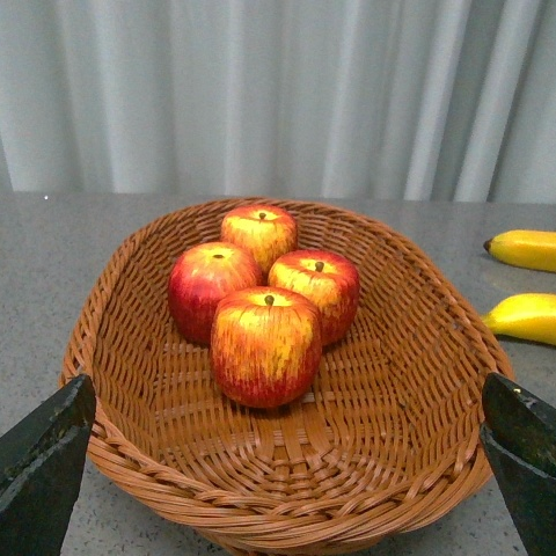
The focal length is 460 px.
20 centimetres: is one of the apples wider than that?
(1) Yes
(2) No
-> 2
